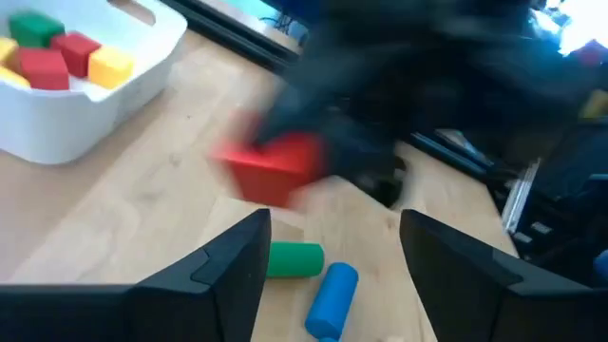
Question: If the green block @ x=34, y=28 and the blue cylinder @ x=328, y=313 are sorted by x with reverse=True, which ends up last, the green block @ x=34, y=28 or the blue cylinder @ x=328, y=313?
Answer: The green block

Question: If the blue cylinder @ x=328, y=313 and the green block @ x=34, y=28 were accidentally swapped, on which side of the blue cylinder @ x=328, y=313 would the green block @ x=34, y=28 then be, left or right?
Answer: Right

